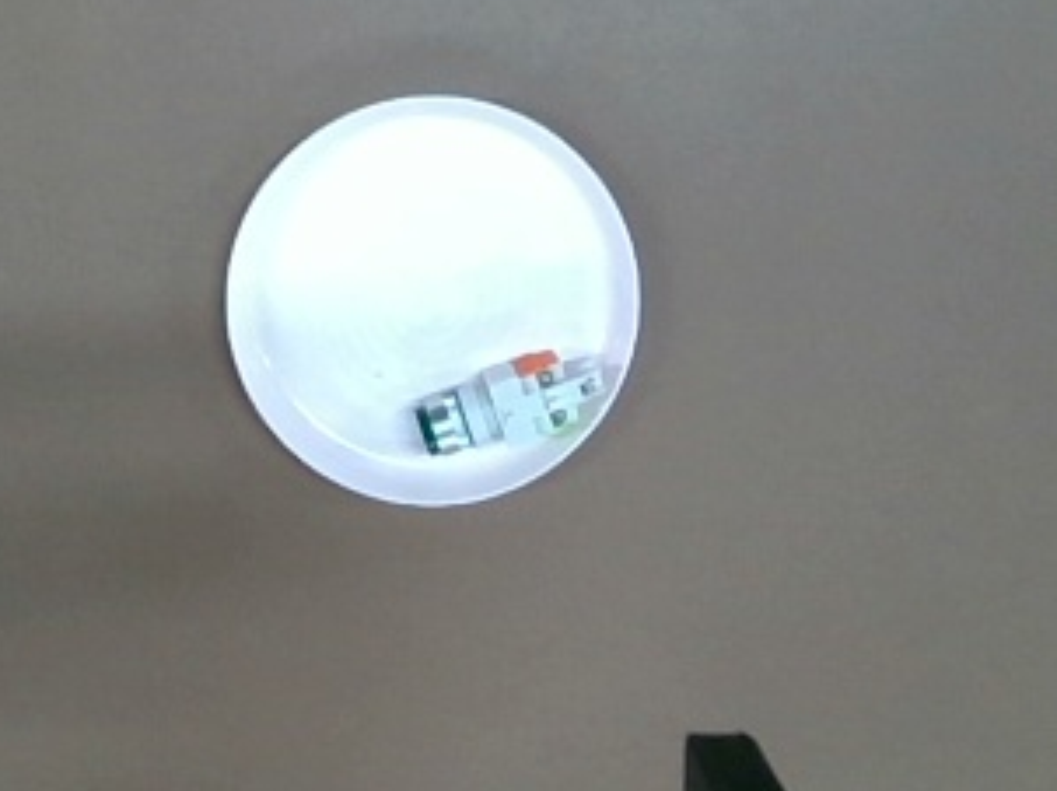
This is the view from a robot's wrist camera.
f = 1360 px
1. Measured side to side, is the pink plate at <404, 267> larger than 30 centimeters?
no
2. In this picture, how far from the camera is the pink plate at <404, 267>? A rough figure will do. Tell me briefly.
The range from the camera to the pink plate at <404, 267> is 0.62 meters.
